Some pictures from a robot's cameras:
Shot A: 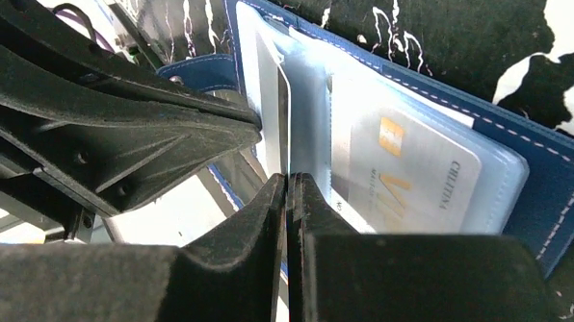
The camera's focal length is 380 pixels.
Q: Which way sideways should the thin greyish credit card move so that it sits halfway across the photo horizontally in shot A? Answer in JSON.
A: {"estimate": "left"}
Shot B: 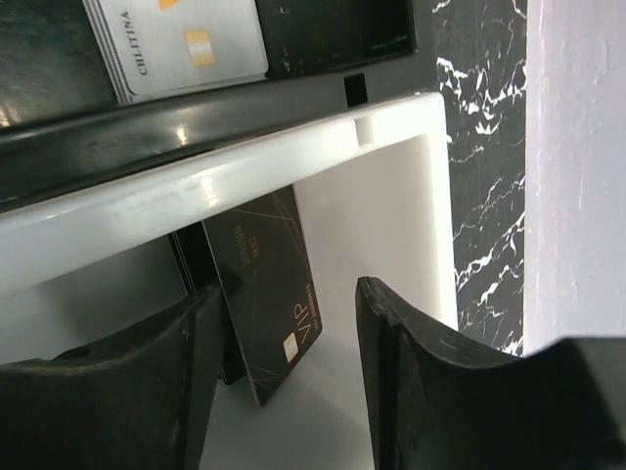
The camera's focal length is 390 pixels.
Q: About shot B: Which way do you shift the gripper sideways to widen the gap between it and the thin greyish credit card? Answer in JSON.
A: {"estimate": "right"}
